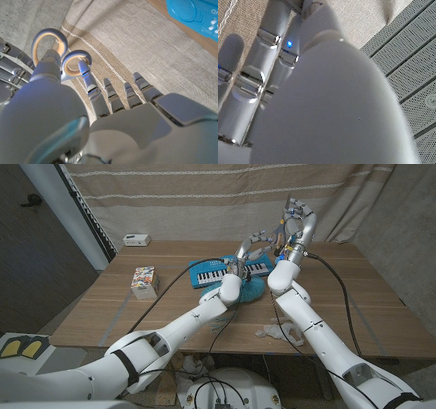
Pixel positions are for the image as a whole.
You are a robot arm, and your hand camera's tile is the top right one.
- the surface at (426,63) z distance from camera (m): 1.30
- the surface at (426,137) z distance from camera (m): 1.19
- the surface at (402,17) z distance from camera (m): 1.46
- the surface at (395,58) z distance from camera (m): 1.39
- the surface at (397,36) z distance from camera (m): 1.43
